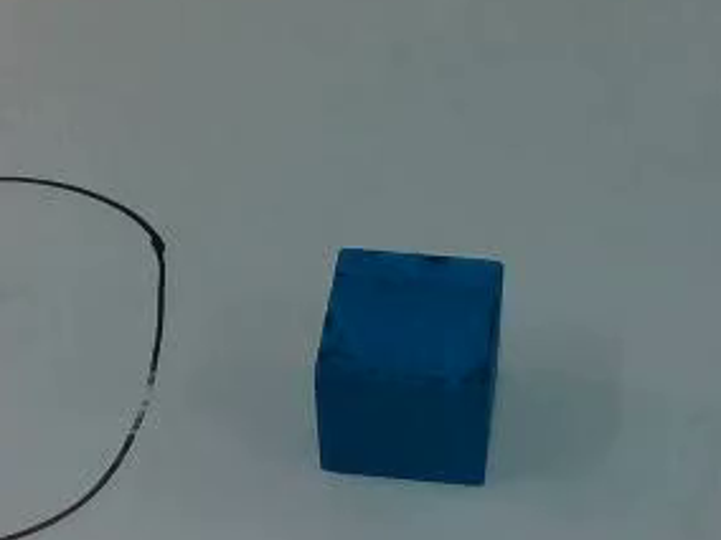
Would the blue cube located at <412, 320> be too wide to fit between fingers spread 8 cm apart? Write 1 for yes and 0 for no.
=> 0
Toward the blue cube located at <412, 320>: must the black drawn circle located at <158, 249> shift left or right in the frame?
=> Right
